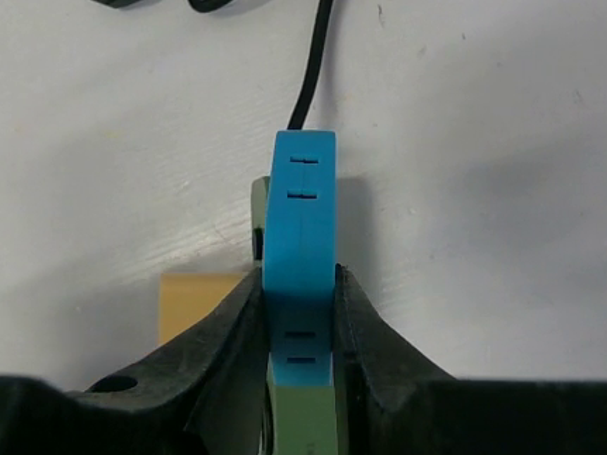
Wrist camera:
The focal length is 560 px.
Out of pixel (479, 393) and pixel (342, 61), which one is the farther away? Pixel (342, 61).
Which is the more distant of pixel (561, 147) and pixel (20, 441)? Pixel (561, 147).
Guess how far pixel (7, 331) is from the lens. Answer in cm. 36.0 cm.
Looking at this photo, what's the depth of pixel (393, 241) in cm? 27.4 cm.
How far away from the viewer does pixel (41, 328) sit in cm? 35.0 cm.
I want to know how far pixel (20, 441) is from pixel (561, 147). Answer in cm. 25.6 cm.
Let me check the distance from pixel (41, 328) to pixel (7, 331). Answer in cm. 2.8 cm.
